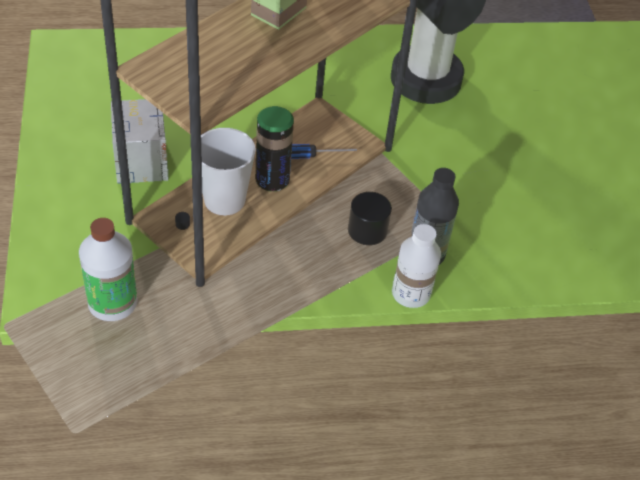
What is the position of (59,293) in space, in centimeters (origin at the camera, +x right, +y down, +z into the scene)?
(-36.1, 7.4, 143.0)

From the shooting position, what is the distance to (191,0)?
3.531ft

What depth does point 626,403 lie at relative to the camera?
2494 mm

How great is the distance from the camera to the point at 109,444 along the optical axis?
232.7 centimetres

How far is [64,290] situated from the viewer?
4.704 ft

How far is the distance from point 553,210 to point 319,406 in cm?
100.8

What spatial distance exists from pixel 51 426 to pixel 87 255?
1144mm

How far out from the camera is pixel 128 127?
152.4 centimetres

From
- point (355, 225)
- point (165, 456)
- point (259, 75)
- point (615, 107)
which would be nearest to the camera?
point (259, 75)

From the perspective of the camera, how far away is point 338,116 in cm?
168.5

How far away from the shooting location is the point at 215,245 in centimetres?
149.3

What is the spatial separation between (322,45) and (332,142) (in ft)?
1.013

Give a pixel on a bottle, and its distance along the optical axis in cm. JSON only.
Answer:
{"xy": [417, 268], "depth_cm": 139.0}

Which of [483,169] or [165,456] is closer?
[483,169]

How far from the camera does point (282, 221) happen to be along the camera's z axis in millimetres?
1533

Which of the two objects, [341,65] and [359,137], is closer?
[359,137]

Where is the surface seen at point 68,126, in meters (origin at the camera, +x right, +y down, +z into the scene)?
(-0.400, -0.180, 1.640)

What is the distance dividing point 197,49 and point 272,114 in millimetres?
361
